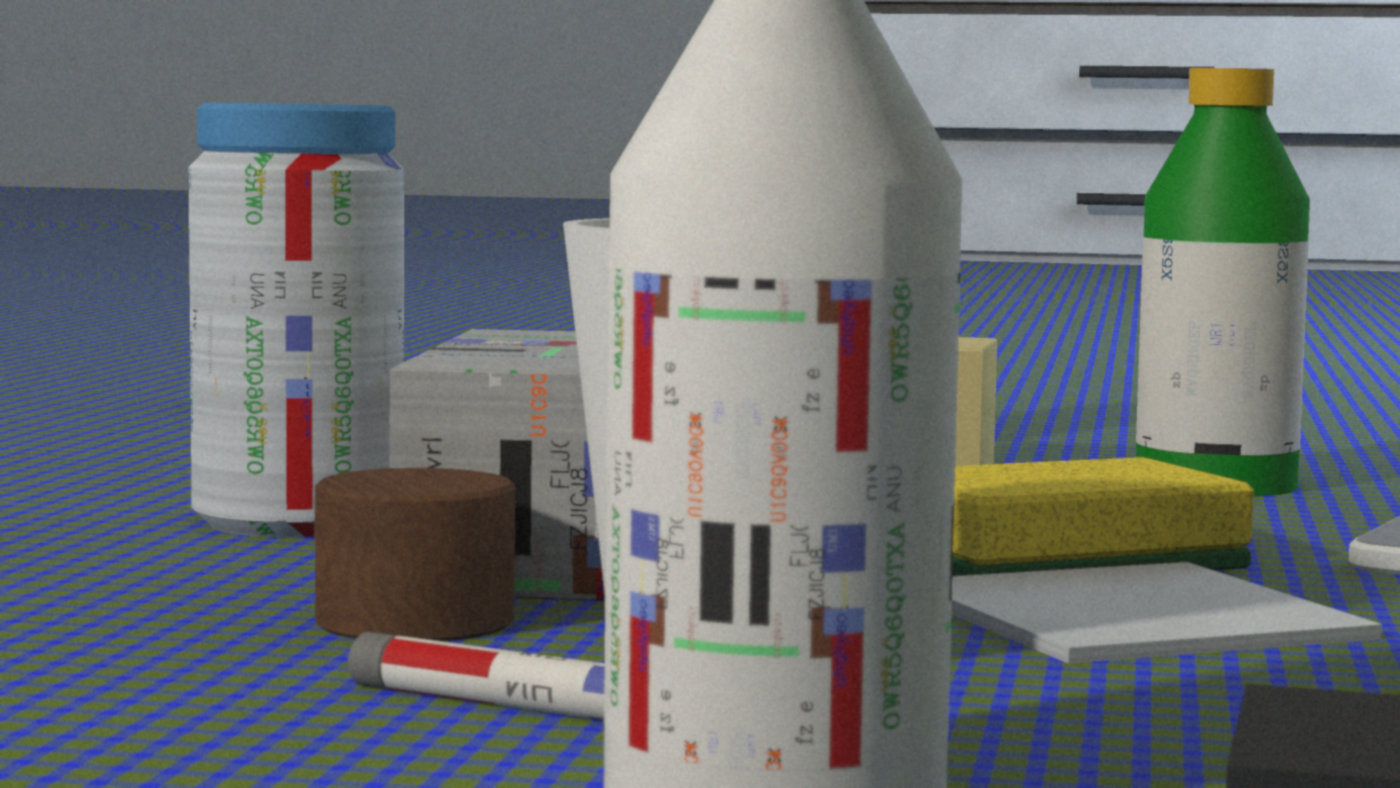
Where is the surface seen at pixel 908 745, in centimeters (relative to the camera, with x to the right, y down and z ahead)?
(3.9, 6.5, 45.5)

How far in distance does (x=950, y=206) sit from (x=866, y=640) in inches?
3.19

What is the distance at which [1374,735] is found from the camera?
1.488 ft

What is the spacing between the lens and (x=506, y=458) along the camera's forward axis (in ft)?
2.20

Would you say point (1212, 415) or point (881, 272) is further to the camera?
point (1212, 415)

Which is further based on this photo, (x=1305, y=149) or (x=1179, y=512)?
(x=1305, y=149)

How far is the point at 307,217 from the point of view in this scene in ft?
2.46

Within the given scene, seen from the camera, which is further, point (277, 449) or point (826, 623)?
point (277, 449)

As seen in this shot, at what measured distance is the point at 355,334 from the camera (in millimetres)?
760

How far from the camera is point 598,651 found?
61.1 centimetres

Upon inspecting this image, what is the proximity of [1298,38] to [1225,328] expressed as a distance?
1.38 metres

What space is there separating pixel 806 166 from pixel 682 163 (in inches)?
0.90

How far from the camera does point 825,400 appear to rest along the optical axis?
439 mm

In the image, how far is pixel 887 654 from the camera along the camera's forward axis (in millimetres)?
450

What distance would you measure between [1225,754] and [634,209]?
0.18m

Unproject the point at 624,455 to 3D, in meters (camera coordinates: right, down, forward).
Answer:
(-0.014, 0.011, 0.457)

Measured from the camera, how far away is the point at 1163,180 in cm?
88.5

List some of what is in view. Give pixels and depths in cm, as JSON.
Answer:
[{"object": "cylinder", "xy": [414, 553], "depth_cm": 61.3}, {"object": "bottle", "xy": [1225, 292], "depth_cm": 86.9}]
